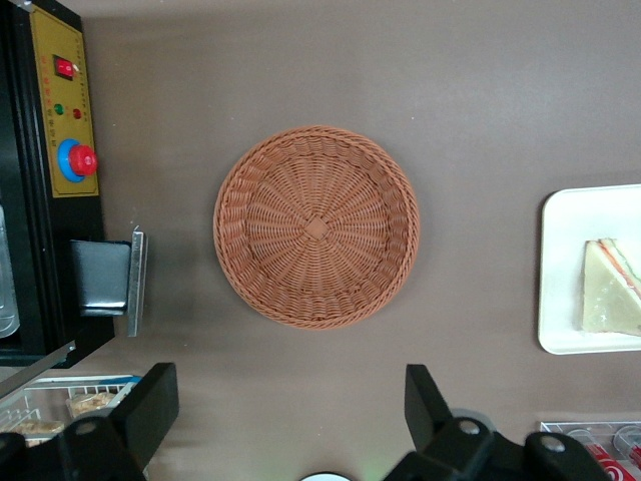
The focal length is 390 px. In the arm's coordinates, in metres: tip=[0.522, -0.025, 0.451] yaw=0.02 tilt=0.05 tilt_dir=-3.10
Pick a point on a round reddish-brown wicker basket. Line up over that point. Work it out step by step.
Round reddish-brown wicker basket: pixel (317, 226)
Spot straight below the gripper: (328, 232)
Error right in the image ~ -0.017 m
Error up in the image ~ 0.008 m
Image right, in the arm's axes = (cos(yaw), sin(yaw)) = (cos(0.02), sin(0.02)) = (1.000, 0.020)
Image up, in the arm's axes = (-sin(yaw), cos(yaw)) = (-0.020, 1.000)
Move = error right * image right + error up * image up = -0.017 * (1.000, 0.020) + 0.008 * (-0.020, 1.000) = (-0.017, 0.008) m
Goal = tip + move = (0.522, -0.025) + (-0.017, 0.008) = (0.505, -0.017) m
Length of the move = sqrt((-0.017)**2 + 0.008**2) = 0.019 m
Lined up to begin with (within 0.02 m)? 0.019 < 0.02, so yes
